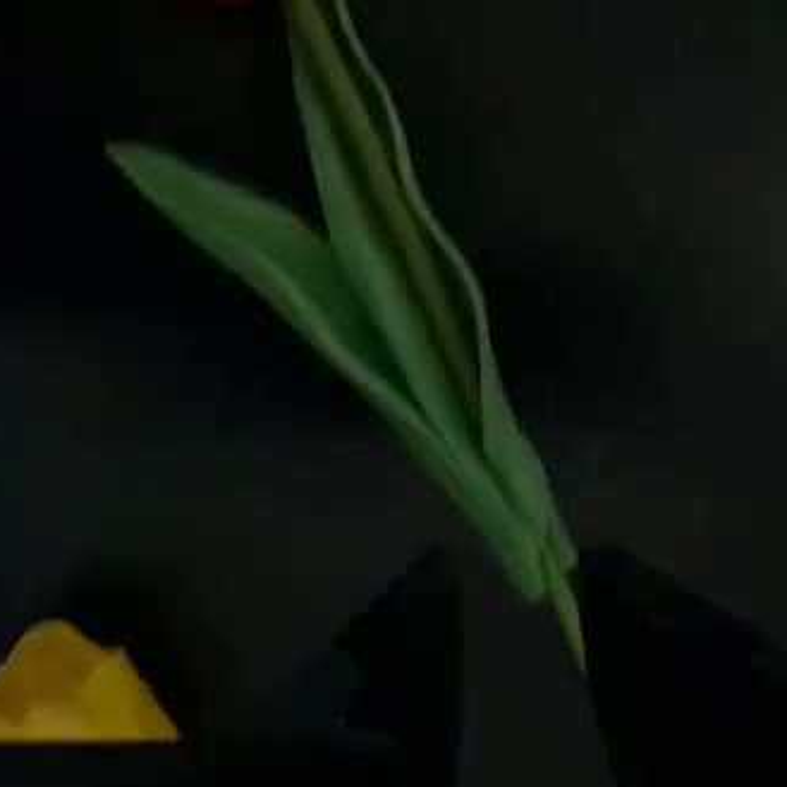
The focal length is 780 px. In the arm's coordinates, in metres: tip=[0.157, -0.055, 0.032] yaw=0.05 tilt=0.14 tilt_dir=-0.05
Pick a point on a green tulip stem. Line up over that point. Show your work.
Green tulip stem: at (398, 312)
Where the gripper would land: (482, 481)
Offset right in the picture: about -0.014 m
Offset up in the picture: about 0.031 m
Picture right, in the arm's axes = (cos(yaw), sin(yaw)) = (cos(0.05), sin(0.05)) = (0.999, 0.050)
Picture up, in the arm's axes = (-sin(yaw), cos(yaw)) = (-0.050, 0.999)
Move = offset right * picture right + offset up * picture up = -0.014 * (0.999, 0.050) + 0.031 * (-0.050, 0.999) = (-0.016, 0.030) m
New position = tip + move = (0.157, -0.055) + (-0.016, 0.030) = (0.141, -0.025) m
Length of the move = sqrt((-0.016)^2 + 0.030^2) = 0.034 m
Lined up to begin with (within 0.02 m)? 0.034 >= 0.02, so no
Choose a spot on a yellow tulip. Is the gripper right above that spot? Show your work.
Yellow tulip: at (63, 690)
Where the gripper would land: (482, 481)
Offset right in the picture: about -0.069 m
Offset up in the picture: about -0.023 m
Picture right, in the arm's axes = (cos(yaw), sin(yaw)) = (cos(0.05), sin(0.05)) = (0.999, 0.050)
Picture up, in the arm's axes = (-sin(yaw), cos(yaw)) = (-0.050, 0.999)
Move = offset right * picture right + offset up * picture up = -0.069 * (0.999, 0.050) + (-0.023) * (-0.050, 0.999) = (-0.068, -0.026) m
New position = tip + move = (0.157, -0.055) + (-0.068, -0.026) = (0.089, -0.081) m
Length of the move = sqrt((-0.068)^2 + (-0.026)^2) = 0.073 m
Lined up (within 0.02 m)? 0.073 >= 0.02, so no
